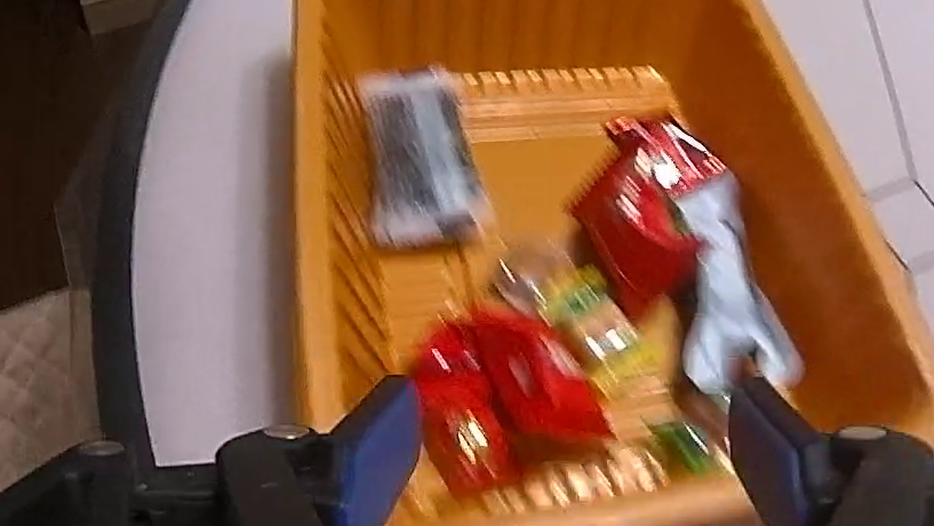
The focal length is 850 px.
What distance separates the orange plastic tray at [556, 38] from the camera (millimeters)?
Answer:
424
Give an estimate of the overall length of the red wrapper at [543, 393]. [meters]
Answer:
0.055
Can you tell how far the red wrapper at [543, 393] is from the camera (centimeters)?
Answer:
28.9
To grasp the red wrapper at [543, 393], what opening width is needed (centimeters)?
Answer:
3.0
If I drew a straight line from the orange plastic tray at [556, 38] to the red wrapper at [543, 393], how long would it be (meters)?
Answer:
0.199
